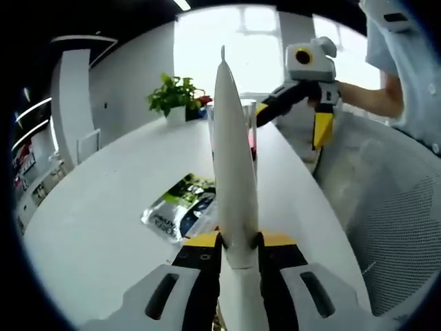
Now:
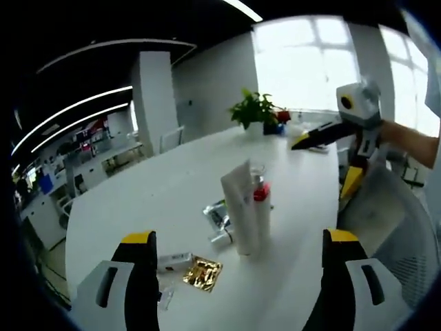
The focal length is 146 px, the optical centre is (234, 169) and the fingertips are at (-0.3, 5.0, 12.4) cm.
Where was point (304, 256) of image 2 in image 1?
[305, 219]
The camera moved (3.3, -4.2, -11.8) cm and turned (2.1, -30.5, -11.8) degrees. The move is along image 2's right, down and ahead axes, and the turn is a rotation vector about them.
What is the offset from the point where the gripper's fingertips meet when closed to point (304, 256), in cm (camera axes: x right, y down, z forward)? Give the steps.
Match in image 1: (305, 219)
Lens distortion: noticeable, but triangulation still works here
With the camera's turn undone = (305, 219) rotated by (-2.1, 30.5, 11.8) degrees = (431, 290)
Disparity in x = 431 - 304 = 127 px
Pixels from centre = 431 - 234 = 197 px
Depth = (focal length · move right - pixels from centre · move ahead) / disparity = (146 · 3.3 - 197 · (-11.8)) / 127 = (481.8 - (-2324.6)) / 127 = 2806.4 / 127 = 22.1 cm
Right of the camera ≈ 13.4 cm
Down from the camera ≈ 16.8 cm
Offset = (right, down, depth) - fingertips = (13.4, 16.8, 22.1) - (-0.3, 5.0, 12.4) = (13.7, 11.8, 9.7) cm
Between the fingers? no
